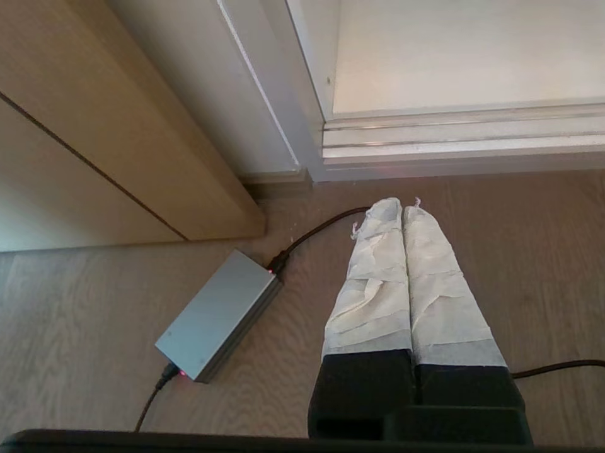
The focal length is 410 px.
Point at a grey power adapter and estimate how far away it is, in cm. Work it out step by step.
Pixel: (217, 324)
Opposite edges: (176, 370), (259, 264)
Span in pixels = sqrt((259 - 176)**2 + (370 - 264)**2) = 135 px
Actual span ~ 21.1 cm
Distance = focal length * actual span / span in pixels = 410 * 21.1 / 135 = 64.1 cm
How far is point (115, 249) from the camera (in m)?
0.840
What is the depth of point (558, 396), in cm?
62.6
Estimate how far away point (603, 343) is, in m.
0.651
